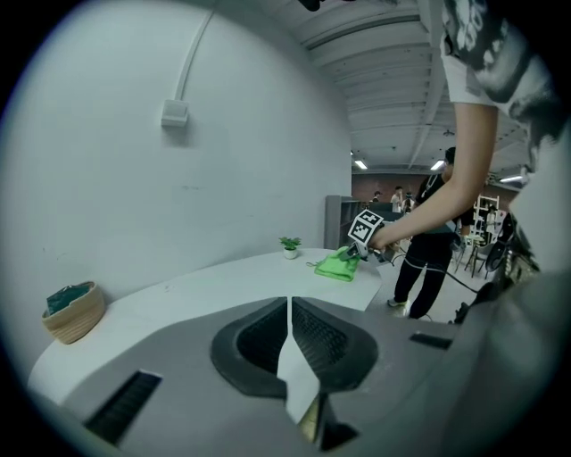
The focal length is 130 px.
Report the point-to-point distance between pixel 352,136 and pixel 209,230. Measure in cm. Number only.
363.8

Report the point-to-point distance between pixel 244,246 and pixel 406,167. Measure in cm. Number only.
571.4

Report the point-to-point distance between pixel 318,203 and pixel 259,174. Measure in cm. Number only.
62.8

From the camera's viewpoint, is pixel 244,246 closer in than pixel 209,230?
no

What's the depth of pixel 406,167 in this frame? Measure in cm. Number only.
351.4

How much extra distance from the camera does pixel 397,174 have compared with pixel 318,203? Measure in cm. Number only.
266.7

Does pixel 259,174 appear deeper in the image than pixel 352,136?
no

